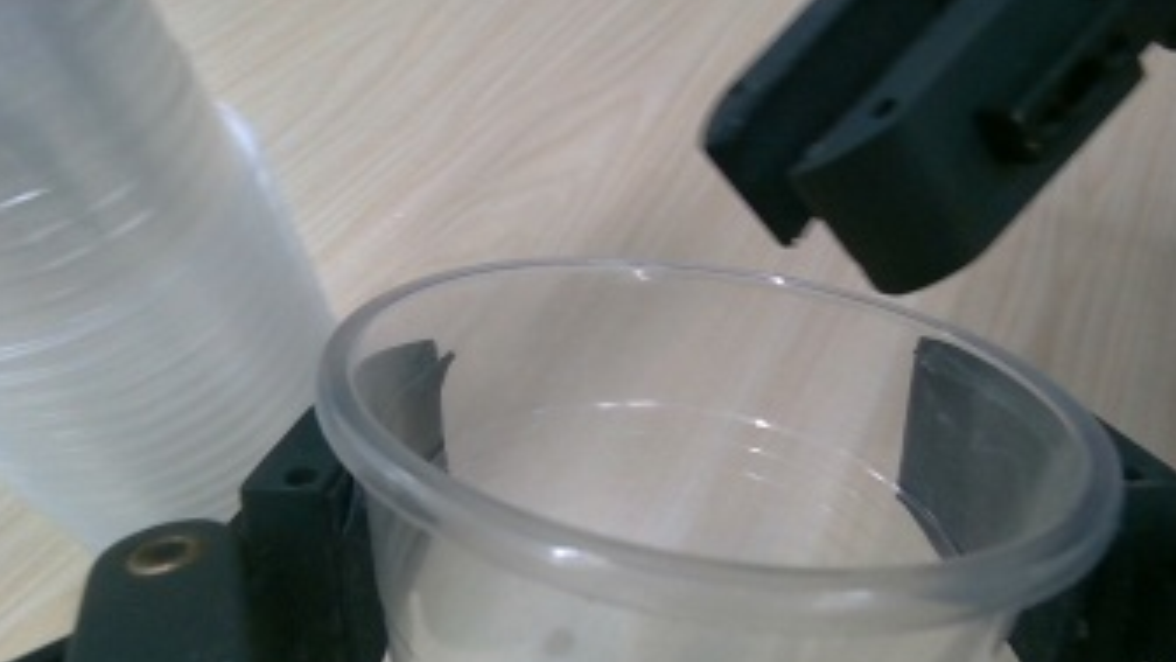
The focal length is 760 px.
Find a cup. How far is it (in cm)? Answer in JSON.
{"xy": [740, 495], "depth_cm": 16.1}
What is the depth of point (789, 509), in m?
0.154
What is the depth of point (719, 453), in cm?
16.0
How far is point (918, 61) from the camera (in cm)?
8.5
